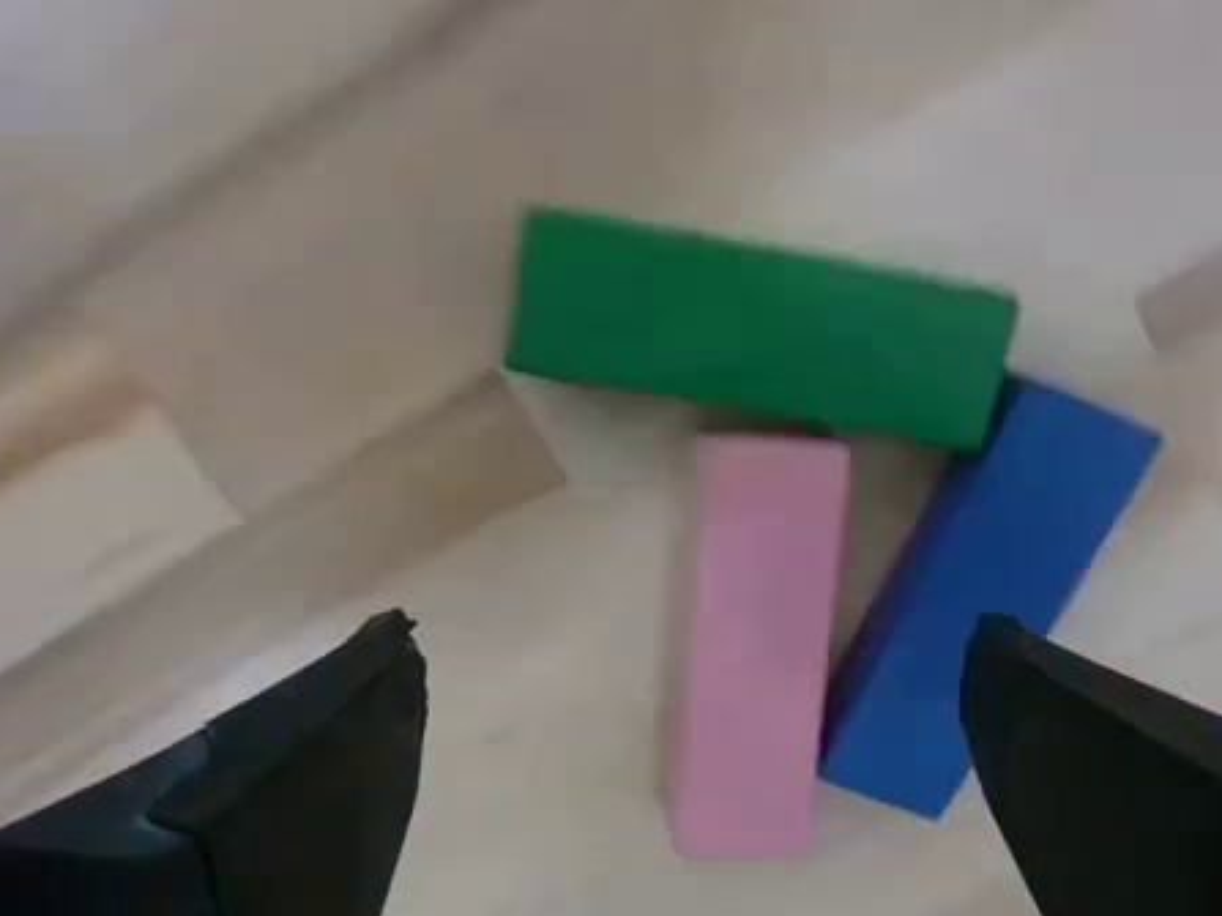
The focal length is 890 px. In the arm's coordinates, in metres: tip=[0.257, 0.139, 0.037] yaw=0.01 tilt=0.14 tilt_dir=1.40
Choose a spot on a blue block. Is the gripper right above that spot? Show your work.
Blue block: at (1026, 504)
Going straight down, the gripper lands at: (671, 557)
Offset right in the picture ≈ 0.054 m
Offset up in the picture ≈ 0.011 m
Picture right, in the arm's axes = (cos(yaw), sin(yaw)) = (cos(0.01), sin(0.01)) = (1.000, 0.010)
Picture up, in the arm's axes = (-sin(yaw), cos(yaw)) = (-0.010, 1.000)
Move = offset right × picture right + offset up × picture up = 0.054 × (1.000, 0.010) + 0.011 × (-0.010, 1.000) = (0.054, 0.012) m
New position = tip + move = (0.257, 0.139) + (0.054, 0.012) = (0.311, 0.151) m
Length of the move = √(0.054² + 0.012²) = 0.055 m
Lined up (within 0.02 m)? 0.055 ≥ 0.02, so no
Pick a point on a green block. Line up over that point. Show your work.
Green block: at (777, 332)
Going straight down, the gripper lands at: (671, 557)
Offset right in the picture ≈ 0.014 m
Offset up in the picture ≈ 0.039 m
Picture right, in the arm's axes = (cos(yaw), sin(yaw)) = (cos(0.01), sin(0.01)) = (1.000, 0.010)
Picture up, in the arm's axes = (-sin(yaw), cos(yaw)) = (-0.010, 1.000)
Move = offset right × picture right + offset up × picture up = 0.014 × (1.000, 0.010) + 0.039 × (-0.010, 1.000) = (0.014, 0.039) m
New position = tip + move = (0.257, 0.139) + (0.014, 0.039) = (0.271, 0.178) m
Length of the move = √(0.014² + 0.039²) = 0.041 m
Lined up before moving (within 0.02 m)? 0.041 ≥ 0.02, so no
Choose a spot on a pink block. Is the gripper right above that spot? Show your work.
Pink block: at (769, 518)
Going straight down, the gripper lands at: (671, 557)
Offset right in the picture ≈ 0.014 m
Offset up in the picture ≈ 0.010 m
Picture right, in the arm's axes = (cos(yaw), sin(yaw)) = (cos(0.01), sin(0.01)) = (1.000, 0.010)
Picture up, in the arm's axes = (-sin(yaw), cos(yaw)) = (-0.010, 1.000)
Move = offset right × picture right + offset up × picture up = 0.014 × (1.000, 0.010) + 0.010 × (-0.010, 1.000) = (0.014, 0.010) m
New position = tip + move = (0.257, 0.139) + (0.014, 0.010) = (0.271, 0.149) m
Length of the move = √(0.014² + 0.010²) = 0.017 m
Lined up (within 0.02 m)? 0.017 < 0.02, so yes
